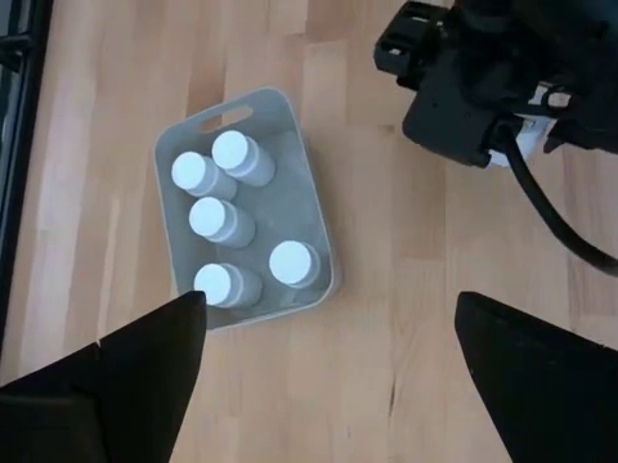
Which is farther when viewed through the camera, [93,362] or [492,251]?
[492,251]

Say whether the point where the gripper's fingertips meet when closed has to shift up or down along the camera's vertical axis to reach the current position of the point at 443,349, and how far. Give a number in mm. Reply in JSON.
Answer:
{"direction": "down", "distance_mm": 82}

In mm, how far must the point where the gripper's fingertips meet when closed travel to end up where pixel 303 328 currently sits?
304

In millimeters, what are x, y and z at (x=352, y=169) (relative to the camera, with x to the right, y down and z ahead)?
(42, -62, 420)

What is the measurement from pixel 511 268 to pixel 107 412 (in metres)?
0.369

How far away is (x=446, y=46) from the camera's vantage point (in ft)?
0.848

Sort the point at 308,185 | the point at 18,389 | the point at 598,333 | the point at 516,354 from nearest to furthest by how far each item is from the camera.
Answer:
the point at 18,389, the point at 516,354, the point at 598,333, the point at 308,185

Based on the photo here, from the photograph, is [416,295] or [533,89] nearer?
[533,89]

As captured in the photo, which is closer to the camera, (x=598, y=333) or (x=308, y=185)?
(x=598, y=333)

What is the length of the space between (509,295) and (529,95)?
0.179 meters

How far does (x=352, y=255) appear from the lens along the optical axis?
1.328 feet

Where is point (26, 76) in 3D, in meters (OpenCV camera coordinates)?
(-0.391, -0.215, 0.547)

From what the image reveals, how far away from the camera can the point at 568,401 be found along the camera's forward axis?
0.068 meters

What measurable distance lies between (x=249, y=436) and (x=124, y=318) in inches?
7.51

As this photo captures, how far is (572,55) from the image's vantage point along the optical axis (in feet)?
0.595

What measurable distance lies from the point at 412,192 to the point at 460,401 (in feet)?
0.619

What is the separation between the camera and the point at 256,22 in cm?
48.0

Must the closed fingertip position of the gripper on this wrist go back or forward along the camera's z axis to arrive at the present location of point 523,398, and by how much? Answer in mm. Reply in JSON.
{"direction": "back", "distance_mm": 31}

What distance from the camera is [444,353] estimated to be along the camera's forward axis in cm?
37.0

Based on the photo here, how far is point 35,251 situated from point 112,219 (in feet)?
0.404

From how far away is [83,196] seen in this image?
502 mm

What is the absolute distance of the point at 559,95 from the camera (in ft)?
0.864

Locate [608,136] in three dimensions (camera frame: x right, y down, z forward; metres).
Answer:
(0.169, -0.053, 0.247)

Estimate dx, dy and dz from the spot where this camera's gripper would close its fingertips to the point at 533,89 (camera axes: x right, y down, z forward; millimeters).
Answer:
(129, -104, 144)

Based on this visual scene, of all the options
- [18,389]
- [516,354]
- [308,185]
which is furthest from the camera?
[308,185]

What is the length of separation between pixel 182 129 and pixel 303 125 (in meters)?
0.127

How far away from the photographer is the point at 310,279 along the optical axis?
345mm
